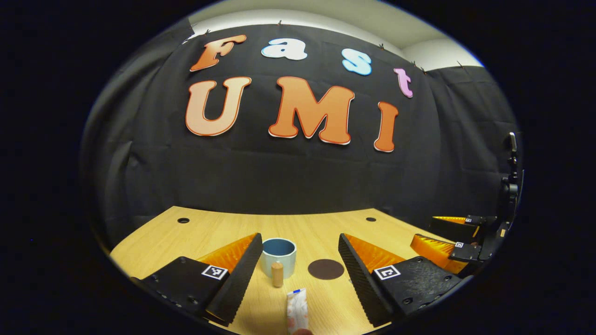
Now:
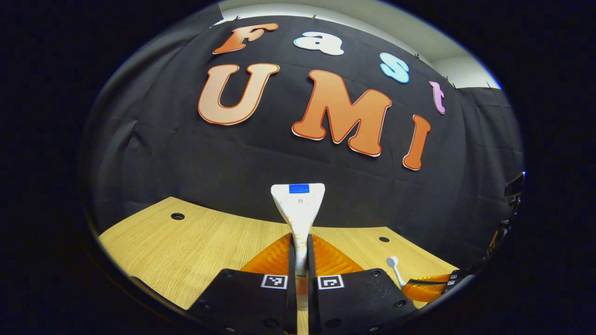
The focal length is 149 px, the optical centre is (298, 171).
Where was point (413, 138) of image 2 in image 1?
[381, 123]
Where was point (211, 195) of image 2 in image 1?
[208, 198]
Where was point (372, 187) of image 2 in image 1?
[349, 172]
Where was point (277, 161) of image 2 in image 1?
[260, 160]
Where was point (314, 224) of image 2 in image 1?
[305, 212]
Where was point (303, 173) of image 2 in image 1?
[285, 168]
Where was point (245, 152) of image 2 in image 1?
[233, 156]
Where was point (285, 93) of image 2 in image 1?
[258, 101]
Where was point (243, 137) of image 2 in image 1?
[229, 144]
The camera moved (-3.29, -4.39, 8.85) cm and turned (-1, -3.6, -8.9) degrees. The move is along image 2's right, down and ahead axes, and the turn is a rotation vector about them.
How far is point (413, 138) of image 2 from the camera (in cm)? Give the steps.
Same point in image 1: (381, 123)
Lens distortion: too large to triangulate
Depth: about 56.0 cm
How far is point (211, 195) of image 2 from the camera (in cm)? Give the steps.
Same point in image 1: (208, 198)
Lens distortion: too large to triangulate
Depth: about 56.4 cm
